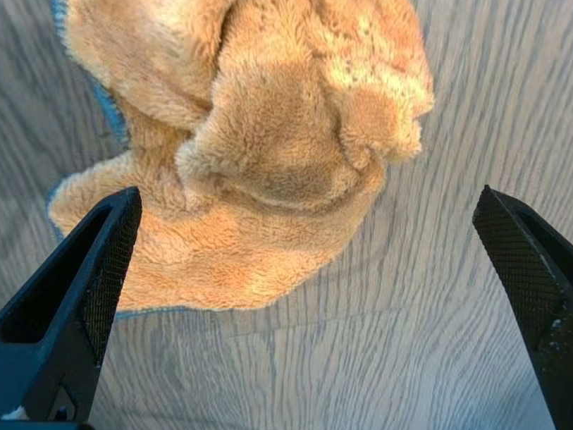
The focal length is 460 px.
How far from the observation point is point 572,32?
0.20m

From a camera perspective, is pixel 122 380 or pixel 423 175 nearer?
pixel 423 175

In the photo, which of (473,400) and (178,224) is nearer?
(178,224)

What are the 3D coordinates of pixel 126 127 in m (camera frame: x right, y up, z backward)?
(-0.061, 0.033, -0.168)

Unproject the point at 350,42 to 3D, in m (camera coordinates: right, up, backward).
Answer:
(0.022, 0.060, -0.158)

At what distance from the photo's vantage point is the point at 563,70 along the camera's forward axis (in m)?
0.21

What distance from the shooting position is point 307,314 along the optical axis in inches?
11.10

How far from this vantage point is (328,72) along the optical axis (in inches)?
6.19

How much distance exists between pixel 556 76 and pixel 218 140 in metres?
0.17

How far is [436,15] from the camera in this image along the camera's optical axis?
18.5 centimetres

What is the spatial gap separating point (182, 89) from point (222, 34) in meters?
0.02

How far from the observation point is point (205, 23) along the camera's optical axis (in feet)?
0.46

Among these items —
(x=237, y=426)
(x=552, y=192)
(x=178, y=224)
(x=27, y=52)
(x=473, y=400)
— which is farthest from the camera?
(x=473, y=400)

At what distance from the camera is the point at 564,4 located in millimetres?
190

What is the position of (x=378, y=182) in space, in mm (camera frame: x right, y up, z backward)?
(41, 14, -204)

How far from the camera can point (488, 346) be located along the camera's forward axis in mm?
349

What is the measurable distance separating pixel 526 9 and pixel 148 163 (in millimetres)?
168

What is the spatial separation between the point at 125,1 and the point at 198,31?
2.4 centimetres

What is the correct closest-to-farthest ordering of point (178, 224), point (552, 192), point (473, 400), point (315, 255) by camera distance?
point (178, 224) < point (315, 255) < point (552, 192) < point (473, 400)

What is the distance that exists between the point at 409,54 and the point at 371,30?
0.80 inches

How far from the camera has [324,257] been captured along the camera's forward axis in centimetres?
23.4

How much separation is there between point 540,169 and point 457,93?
0.260ft

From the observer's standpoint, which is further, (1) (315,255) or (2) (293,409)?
(2) (293,409)
